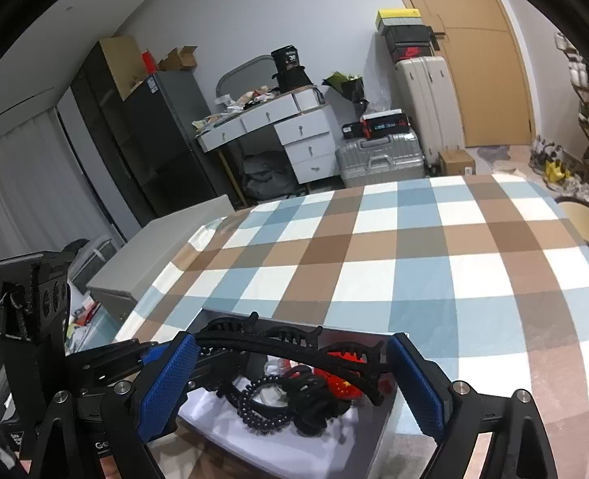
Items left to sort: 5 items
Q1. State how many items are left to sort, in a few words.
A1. 5 items

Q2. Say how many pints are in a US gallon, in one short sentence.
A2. There are 8 pints in a US gallon.

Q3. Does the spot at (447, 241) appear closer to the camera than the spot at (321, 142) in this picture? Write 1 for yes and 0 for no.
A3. 1

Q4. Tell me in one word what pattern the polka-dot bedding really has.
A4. Checkered

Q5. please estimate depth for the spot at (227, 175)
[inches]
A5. 80.2

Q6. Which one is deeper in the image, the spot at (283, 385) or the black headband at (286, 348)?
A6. spot at (283, 385)

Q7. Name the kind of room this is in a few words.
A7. A bedroom

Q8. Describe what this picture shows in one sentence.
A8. A gripper with blue pads holds a dark band above an open box of hair accessories, with a checkered bed, suitcases and a white desk in the room behind.

